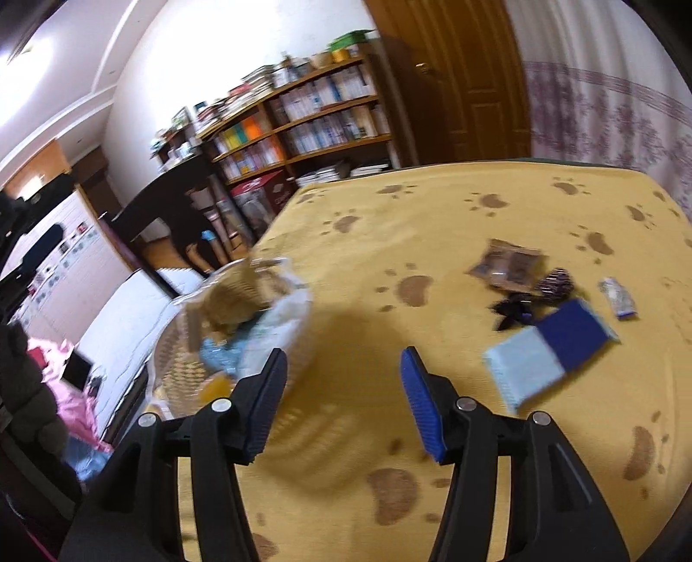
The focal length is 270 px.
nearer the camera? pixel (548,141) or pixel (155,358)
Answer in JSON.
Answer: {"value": "pixel (155,358)"}
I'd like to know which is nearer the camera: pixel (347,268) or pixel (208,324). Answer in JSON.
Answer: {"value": "pixel (208,324)"}
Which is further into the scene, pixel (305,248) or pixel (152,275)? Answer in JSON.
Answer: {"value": "pixel (152,275)"}
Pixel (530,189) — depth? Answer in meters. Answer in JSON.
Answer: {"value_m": 0.318}
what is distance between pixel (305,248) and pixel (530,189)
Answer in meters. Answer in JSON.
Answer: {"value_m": 0.366}
